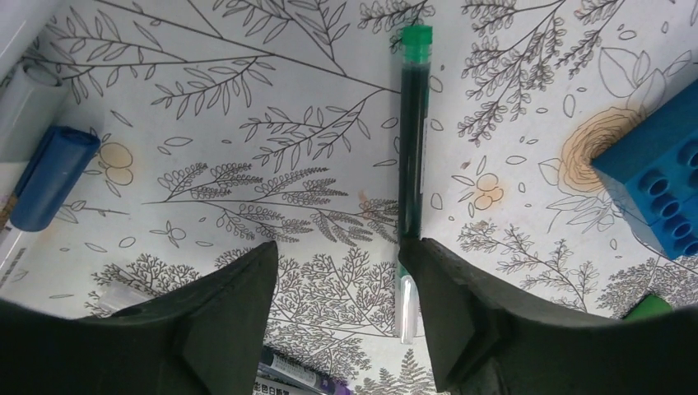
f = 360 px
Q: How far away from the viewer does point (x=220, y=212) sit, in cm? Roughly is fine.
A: 14 cm, roughly.
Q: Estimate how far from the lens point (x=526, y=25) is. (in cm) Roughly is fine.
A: About 12 cm.
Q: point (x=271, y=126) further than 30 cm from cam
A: No
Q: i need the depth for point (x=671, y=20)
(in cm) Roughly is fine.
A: Around 13 cm.
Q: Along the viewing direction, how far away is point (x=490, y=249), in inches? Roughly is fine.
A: The camera is 7 in from point (x=490, y=249).
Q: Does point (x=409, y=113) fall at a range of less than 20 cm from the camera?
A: Yes
